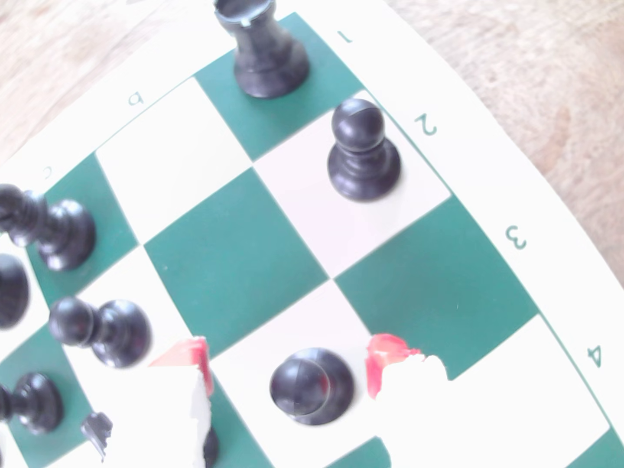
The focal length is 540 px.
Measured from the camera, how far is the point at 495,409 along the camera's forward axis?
0.380 ft

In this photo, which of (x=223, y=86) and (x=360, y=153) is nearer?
(x=360, y=153)

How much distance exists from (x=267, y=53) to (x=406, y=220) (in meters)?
0.06

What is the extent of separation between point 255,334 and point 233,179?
42 mm

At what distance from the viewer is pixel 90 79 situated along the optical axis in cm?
16.3

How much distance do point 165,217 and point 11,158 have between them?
7.2cm

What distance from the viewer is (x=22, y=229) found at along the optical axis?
119 mm

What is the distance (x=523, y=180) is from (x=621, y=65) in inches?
2.32

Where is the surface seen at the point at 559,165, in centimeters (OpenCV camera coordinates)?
(6.6, -1.9, 12.9)

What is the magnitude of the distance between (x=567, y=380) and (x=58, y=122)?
0.17 metres

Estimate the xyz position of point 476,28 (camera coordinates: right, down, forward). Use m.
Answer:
(0.049, -0.062, 0.144)

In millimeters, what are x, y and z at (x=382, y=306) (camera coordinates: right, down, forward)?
(17, 17, 127)

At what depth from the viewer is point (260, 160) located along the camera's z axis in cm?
14.2

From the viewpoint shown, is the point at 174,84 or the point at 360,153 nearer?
the point at 360,153

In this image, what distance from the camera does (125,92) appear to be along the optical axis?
0.514 ft

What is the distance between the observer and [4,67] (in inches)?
6.89

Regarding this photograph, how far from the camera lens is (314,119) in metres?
0.14

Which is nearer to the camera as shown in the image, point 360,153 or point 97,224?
point 360,153

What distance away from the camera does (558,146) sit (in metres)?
0.13

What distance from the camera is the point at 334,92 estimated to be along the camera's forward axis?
0.14 metres
